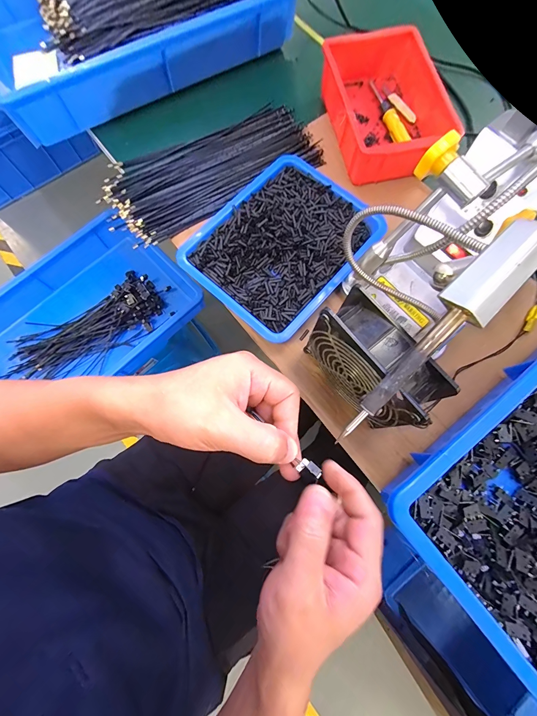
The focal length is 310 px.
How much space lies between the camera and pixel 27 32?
534 millimetres

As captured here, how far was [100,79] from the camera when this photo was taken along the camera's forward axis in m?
0.416

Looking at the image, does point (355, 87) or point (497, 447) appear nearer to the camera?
point (497, 447)

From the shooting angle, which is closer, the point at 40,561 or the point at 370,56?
the point at 40,561

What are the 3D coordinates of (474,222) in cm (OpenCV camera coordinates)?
(15.5, -10.2, 23.2)

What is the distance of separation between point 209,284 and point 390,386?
0.242m

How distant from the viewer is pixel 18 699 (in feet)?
0.573

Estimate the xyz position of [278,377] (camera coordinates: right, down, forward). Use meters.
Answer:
(0.008, 0.015, 0.228)

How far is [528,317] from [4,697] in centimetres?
55.5

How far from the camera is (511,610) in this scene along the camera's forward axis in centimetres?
27.5

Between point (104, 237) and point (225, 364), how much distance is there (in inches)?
25.04

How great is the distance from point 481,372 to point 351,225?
0.226 meters

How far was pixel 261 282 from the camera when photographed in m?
0.381

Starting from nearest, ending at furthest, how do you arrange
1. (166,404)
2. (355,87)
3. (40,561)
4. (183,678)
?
(166,404) < (40,561) < (183,678) < (355,87)

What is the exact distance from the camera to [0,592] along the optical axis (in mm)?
209

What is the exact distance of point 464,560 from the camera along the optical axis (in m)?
0.280

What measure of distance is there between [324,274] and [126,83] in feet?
1.317

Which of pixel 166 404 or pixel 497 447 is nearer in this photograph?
pixel 166 404

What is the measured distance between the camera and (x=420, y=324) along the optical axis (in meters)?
0.362

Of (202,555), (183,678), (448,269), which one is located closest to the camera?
(448,269)

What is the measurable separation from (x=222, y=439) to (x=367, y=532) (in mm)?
119

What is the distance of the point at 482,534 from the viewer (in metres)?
0.295

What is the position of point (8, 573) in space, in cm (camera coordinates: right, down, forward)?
(-18.8, 15.6, 22.4)
